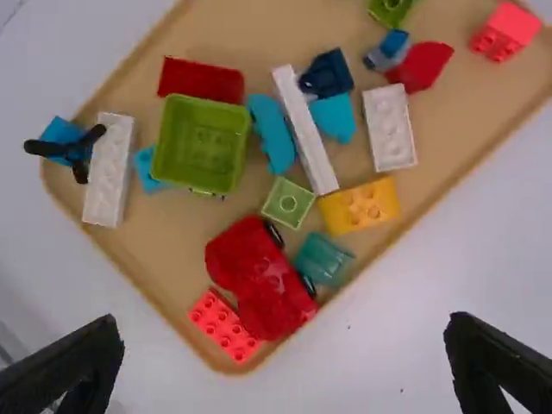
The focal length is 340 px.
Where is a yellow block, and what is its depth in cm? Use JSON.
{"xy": [361, 208], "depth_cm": 26.0}
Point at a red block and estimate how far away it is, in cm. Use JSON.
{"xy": [226, 326], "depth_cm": 28.4}
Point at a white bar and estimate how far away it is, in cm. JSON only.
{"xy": [306, 129], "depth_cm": 24.0}
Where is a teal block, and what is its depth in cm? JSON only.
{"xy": [323, 260], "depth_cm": 27.0}
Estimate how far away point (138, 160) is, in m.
0.27
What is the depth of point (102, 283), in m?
0.31
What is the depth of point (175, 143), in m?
0.26
